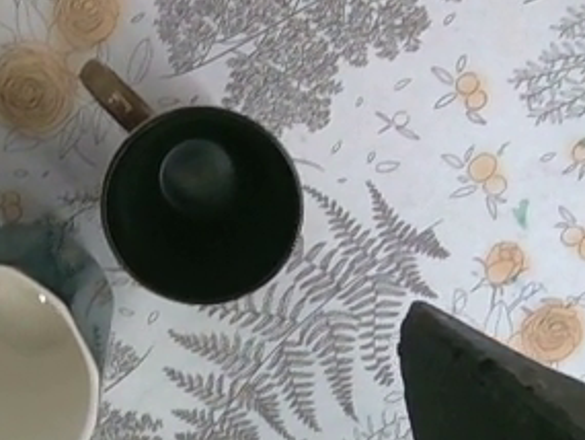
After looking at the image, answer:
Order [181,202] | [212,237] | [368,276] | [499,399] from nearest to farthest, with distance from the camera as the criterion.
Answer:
[499,399] < [212,237] < [181,202] < [368,276]

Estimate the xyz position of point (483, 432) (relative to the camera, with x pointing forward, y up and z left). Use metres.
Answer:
(0.112, -0.028, -0.025)

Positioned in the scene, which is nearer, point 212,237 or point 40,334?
point 40,334

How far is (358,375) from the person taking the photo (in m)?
0.372

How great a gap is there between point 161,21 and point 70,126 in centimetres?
5.9

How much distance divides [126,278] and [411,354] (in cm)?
22.9

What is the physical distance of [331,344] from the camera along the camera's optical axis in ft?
1.207

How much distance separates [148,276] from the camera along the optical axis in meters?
0.271

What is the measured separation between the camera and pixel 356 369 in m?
0.371

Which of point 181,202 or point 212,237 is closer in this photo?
point 212,237

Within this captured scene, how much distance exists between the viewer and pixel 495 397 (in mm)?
107

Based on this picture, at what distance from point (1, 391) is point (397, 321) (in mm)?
186

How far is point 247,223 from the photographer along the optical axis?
0.312 meters

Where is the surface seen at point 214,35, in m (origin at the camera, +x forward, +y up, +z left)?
(0.338, 0.078, 0.034)

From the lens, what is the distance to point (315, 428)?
0.374m

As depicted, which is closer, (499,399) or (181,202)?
(499,399)

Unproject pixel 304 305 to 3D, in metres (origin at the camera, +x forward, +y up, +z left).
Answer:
(0.363, -0.038, -0.004)

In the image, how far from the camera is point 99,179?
344mm

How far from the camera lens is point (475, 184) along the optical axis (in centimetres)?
36.2

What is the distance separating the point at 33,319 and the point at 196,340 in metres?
0.124

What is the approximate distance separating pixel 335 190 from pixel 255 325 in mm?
70

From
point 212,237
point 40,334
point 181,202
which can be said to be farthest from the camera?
point 181,202
